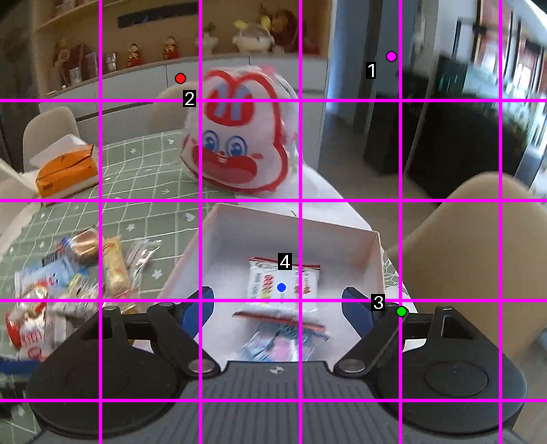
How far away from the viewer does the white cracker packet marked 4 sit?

0.259 m

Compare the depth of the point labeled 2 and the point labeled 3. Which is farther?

the point labeled 2

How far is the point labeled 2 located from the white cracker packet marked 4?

1.224 m

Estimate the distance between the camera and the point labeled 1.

2.045 m

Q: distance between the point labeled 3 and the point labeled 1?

2.969 m

